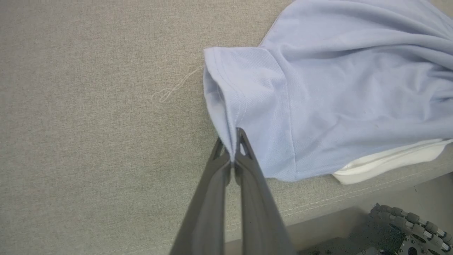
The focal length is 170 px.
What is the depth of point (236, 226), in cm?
17.7
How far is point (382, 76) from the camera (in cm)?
20.8
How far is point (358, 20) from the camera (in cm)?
22.2
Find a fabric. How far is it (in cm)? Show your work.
Position in the image: (362, 167)
Opposite edges: (390, 149), (396, 168)
Apparent size = sqrt((396 - 390)**2 + (168 - 149)**2) = 20 px
Physical size ~ 2.4 cm
Distance = focal length * physical size / apparent size = 170 * 2.4 / 20 = 20.4 cm
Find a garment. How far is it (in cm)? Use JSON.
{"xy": [335, 94], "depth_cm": 19.9}
